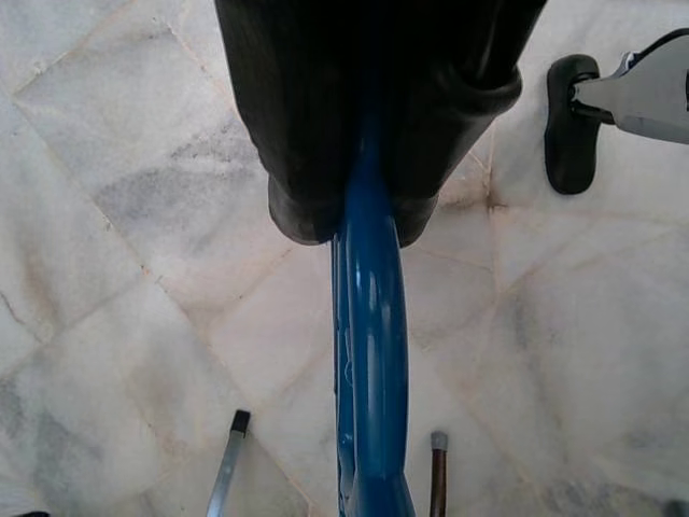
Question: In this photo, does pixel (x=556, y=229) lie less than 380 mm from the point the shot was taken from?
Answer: no

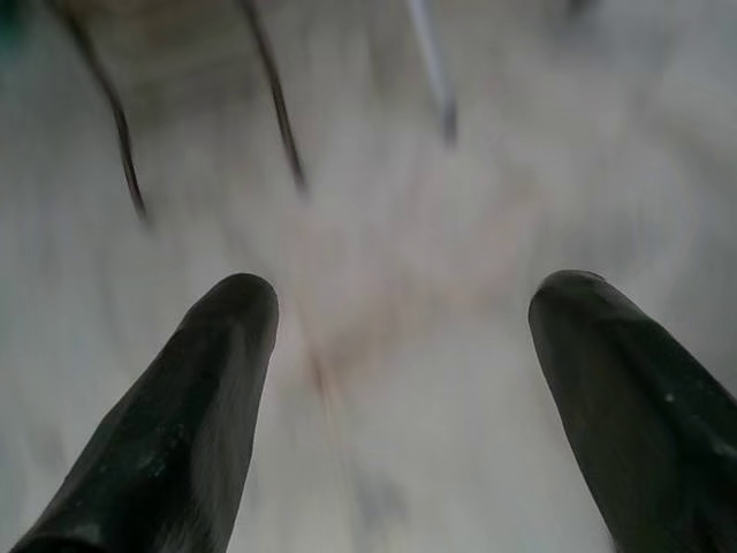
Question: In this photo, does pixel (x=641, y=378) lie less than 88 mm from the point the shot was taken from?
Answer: yes

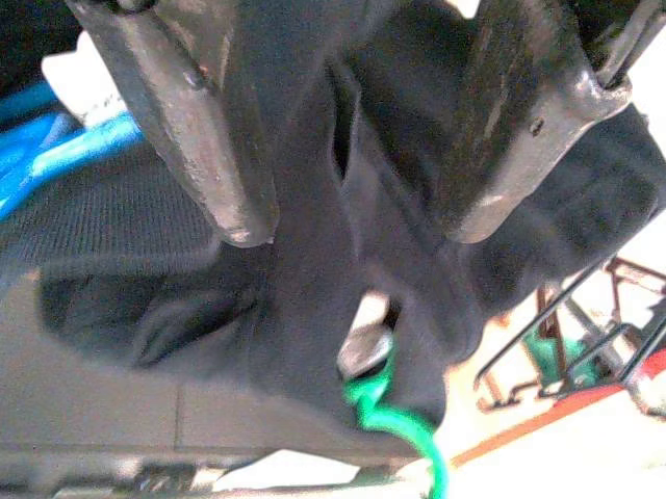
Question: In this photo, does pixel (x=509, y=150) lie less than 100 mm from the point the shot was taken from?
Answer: yes

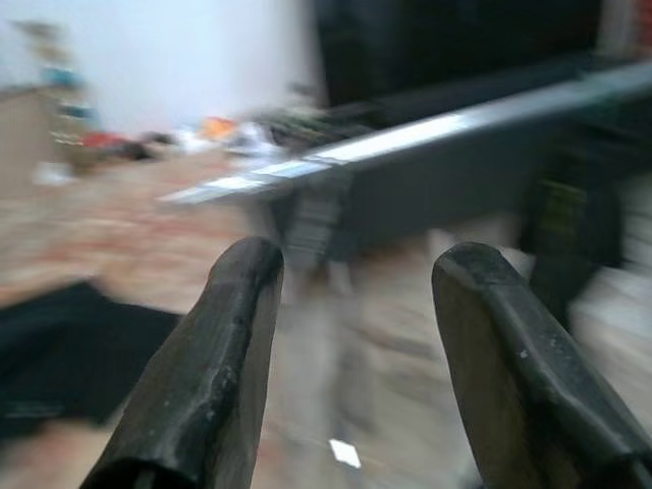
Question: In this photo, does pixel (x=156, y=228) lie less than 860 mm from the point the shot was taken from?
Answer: yes

